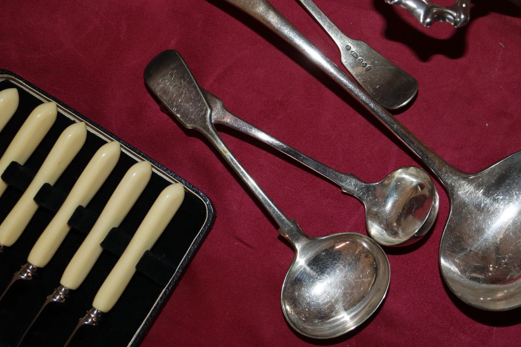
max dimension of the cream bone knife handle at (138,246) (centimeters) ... 8.2
